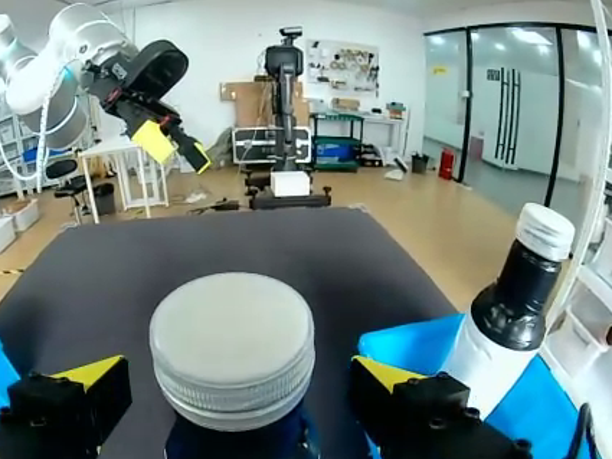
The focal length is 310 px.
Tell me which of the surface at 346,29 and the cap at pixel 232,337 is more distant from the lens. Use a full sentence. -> Of the surface at 346,29 and the cap at pixel 232,337, the one with the larger depth is the surface at 346,29.
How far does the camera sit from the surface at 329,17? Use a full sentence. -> The picture puts the surface at 329,17 at a depth of 3.60 m.
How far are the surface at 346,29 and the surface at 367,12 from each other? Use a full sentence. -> distance from the surface at 346,29 to the surface at 367,12 is roughly 0.51 m
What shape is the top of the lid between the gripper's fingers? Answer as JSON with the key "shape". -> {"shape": "round"}
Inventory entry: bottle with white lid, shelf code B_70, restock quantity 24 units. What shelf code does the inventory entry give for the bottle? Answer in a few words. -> Shelf code B_70
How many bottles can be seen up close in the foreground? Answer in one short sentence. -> There are two bottles in the foreground.
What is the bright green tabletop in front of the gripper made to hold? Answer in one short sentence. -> The tabletop isn't bright green but dark gray, and the photo doesn't show what it was made to hold.
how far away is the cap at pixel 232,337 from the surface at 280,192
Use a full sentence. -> The direct distance between the surface at 280,192 and the cap at pixel 232,337 works out to 2.42 m.
